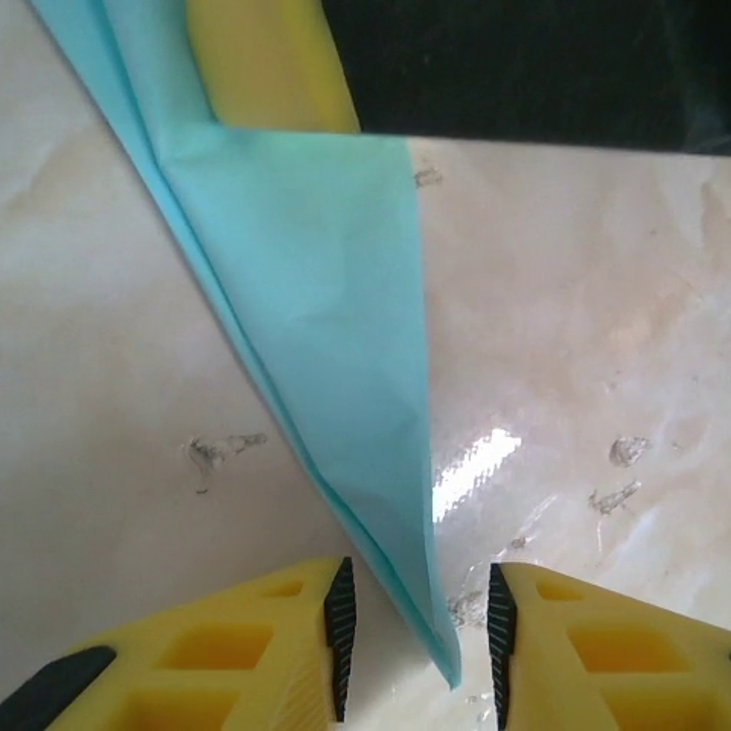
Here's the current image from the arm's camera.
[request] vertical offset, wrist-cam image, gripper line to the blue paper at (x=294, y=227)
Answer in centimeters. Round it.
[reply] up 5
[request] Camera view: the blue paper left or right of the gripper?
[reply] left
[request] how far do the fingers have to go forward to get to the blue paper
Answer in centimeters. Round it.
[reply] 3
